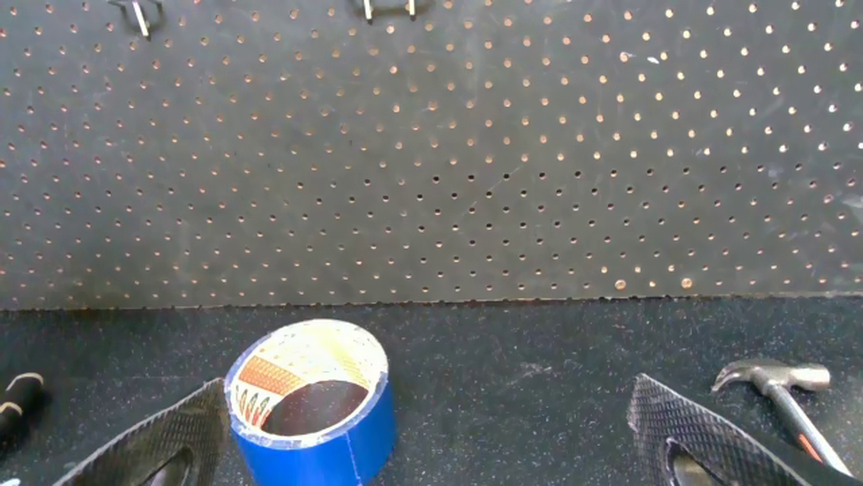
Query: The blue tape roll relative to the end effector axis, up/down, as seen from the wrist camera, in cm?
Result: down 12 centimeters
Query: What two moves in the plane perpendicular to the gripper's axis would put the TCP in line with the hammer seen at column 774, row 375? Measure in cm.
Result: right 21 centimeters, down 12 centimeters
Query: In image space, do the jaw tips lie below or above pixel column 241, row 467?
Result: above
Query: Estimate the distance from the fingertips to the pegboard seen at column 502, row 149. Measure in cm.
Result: 24 centimeters
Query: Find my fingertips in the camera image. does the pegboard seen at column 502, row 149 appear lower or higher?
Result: higher
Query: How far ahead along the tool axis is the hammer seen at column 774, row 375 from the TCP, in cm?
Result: 13 centimeters
